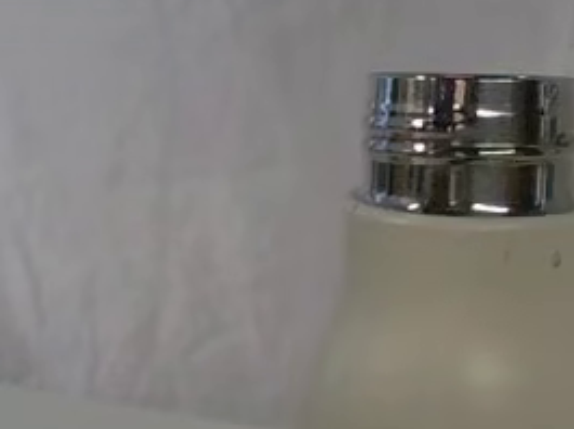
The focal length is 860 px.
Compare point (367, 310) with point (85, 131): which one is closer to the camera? point (367, 310)
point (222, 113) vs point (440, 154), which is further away point (222, 113)
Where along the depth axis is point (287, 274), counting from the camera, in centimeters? 60.1 centimetres
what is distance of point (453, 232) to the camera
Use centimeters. 13.6 centimetres
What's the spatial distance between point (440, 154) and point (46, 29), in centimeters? 56.9 centimetres
